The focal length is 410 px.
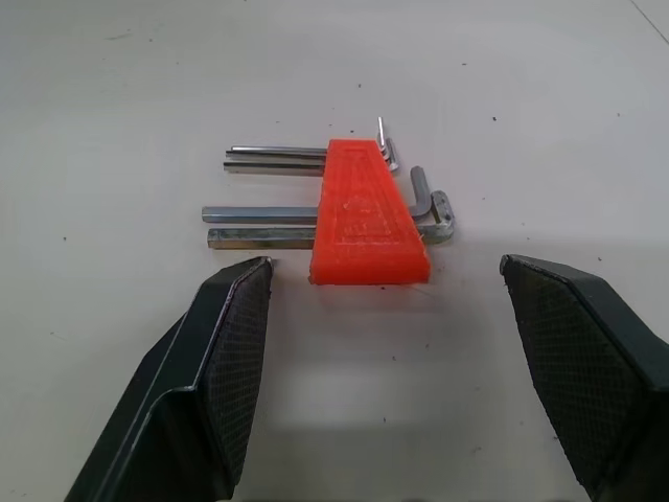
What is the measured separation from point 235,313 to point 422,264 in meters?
0.04

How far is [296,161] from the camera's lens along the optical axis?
12.4 centimetres

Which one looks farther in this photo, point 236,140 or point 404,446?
point 236,140

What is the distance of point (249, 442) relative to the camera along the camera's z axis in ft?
0.28

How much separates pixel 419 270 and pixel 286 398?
0.134 feet

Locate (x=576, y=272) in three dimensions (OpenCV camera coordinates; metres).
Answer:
(0.047, 0.004, 0.078)

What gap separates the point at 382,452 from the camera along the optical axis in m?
0.09

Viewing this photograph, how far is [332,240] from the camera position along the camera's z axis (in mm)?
95

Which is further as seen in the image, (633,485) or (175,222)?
(175,222)

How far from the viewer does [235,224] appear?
11.4 centimetres

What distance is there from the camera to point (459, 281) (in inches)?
4.29

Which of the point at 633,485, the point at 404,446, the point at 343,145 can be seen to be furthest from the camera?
the point at 343,145

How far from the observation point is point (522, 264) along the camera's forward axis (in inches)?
3.61

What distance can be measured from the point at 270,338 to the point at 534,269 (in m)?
0.06

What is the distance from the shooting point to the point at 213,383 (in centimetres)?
6.1

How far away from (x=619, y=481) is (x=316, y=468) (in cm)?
5.2

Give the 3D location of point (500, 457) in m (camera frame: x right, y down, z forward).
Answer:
(0.035, 0.043, 0.085)
